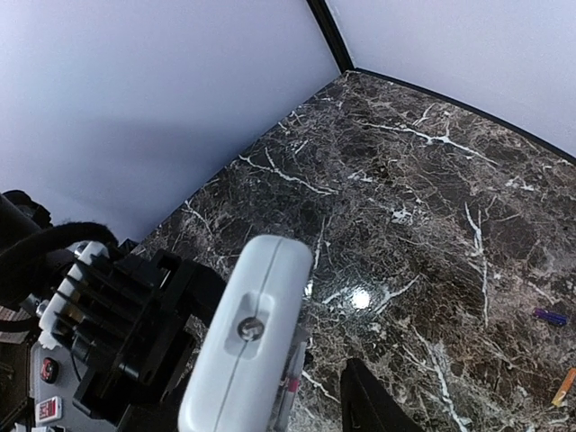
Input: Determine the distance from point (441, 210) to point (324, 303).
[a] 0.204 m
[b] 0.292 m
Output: [a]
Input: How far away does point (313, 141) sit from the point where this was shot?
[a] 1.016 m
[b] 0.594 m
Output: [b]
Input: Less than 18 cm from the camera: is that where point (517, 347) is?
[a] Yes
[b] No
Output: [b]
